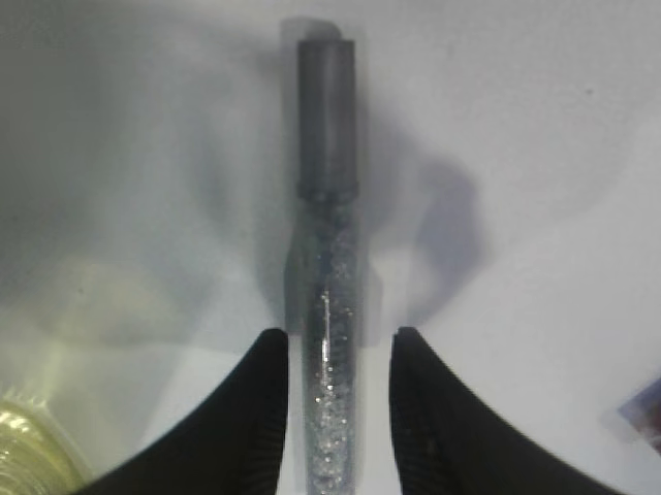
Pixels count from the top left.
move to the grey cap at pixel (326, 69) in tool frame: Left: 0.3 cm; up: 6.6 cm; forward: 1.0 cm.
